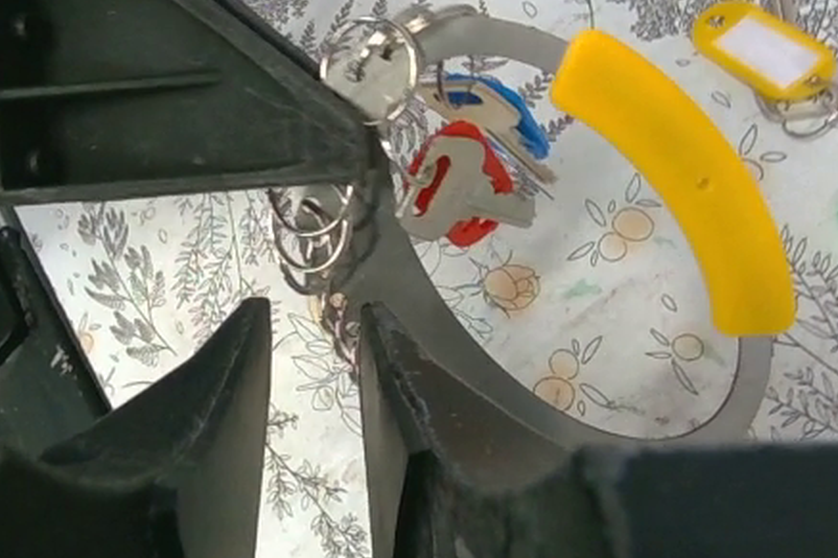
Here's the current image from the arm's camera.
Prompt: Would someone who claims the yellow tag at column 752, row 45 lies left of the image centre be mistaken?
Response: yes

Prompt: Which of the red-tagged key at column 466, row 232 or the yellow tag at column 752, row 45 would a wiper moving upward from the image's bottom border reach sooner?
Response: the red-tagged key

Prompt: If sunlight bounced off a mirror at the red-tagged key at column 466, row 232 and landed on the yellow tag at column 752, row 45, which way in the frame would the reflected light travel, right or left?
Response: right

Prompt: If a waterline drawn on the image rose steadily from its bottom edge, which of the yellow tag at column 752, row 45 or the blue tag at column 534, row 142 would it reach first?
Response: the blue tag

